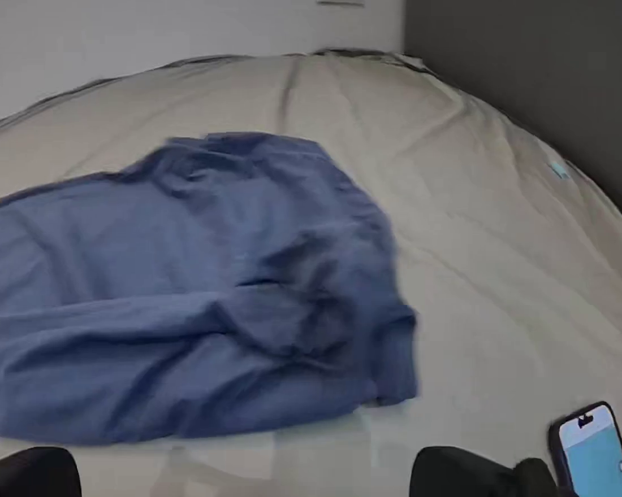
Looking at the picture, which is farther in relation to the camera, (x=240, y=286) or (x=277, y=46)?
(x=277, y=46)

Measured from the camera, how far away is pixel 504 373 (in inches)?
7.86

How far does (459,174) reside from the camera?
40.9 cm

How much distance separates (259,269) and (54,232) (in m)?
0.257

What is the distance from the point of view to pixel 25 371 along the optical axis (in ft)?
0.507

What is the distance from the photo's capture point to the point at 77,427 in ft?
0.461

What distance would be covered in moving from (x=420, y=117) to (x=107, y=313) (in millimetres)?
601

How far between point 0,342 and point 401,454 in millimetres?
314

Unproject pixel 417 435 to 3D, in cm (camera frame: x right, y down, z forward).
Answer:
(6.8, 10.6, 16.5)

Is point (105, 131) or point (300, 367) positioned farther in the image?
point (105, 131)

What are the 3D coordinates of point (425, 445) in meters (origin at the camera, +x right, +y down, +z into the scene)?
(0.074, 0.111, 0.160)

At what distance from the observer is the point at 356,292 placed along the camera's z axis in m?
0.209

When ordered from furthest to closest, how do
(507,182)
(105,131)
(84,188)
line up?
(105,131), (507,182), (84,188)

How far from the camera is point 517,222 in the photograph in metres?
0.340

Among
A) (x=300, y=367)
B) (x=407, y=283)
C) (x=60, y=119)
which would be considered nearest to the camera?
(x=300, y=367)

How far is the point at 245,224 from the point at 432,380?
0.198 metres

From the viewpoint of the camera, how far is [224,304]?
0.194 meters

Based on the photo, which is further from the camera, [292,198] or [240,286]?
[292,198]

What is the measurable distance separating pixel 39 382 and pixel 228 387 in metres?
0.140

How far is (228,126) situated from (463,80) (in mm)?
749

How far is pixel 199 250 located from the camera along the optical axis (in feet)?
0.875

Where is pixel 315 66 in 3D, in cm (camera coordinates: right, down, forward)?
(3.8, -56.5, 91.5)

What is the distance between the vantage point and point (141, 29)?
0.945 meters
